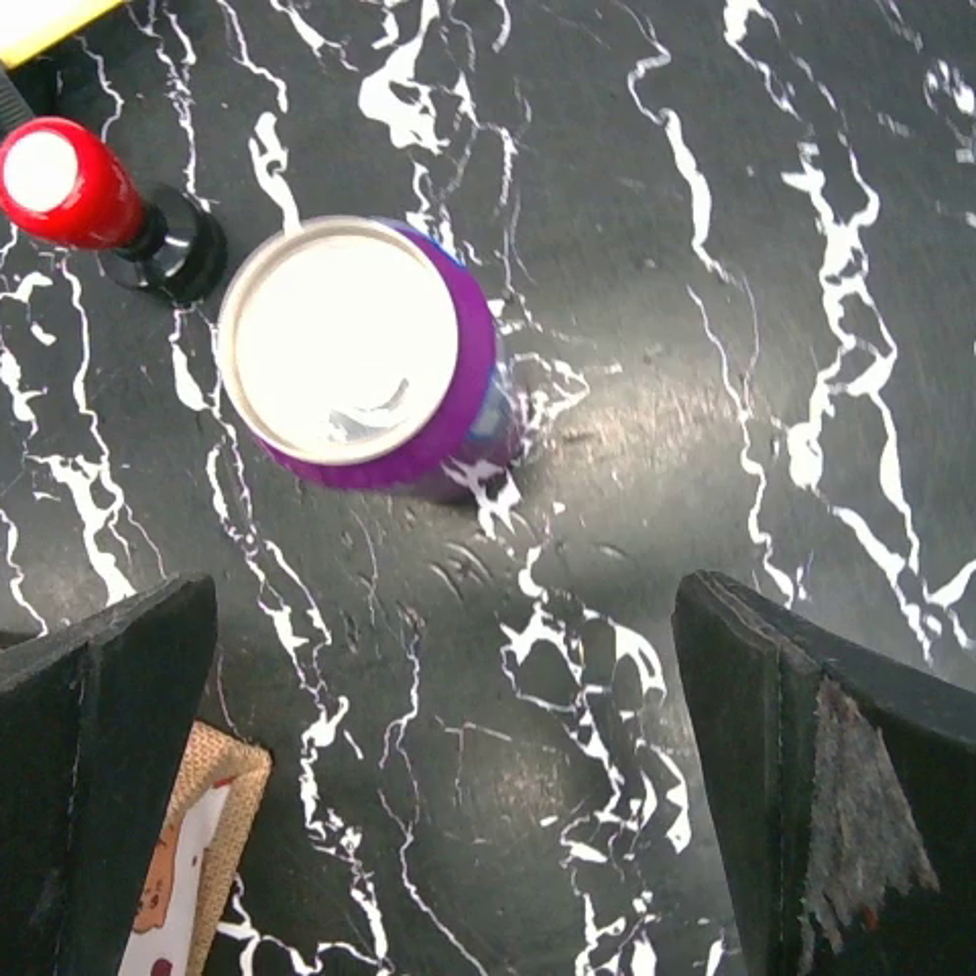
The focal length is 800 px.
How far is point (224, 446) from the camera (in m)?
0.297
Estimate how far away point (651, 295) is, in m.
0.278
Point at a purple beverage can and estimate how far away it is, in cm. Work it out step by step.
Location: (362, 364)
Edge pixels: (369, 220), (369, 489)
Apparent span = 489 - 220 = 269 px
True span ≈ 5.9 cm
Distance from the camera = focal length * true span / apparent span = 800 * 5.9 / 269 = 17.5 cm
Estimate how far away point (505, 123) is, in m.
0.287
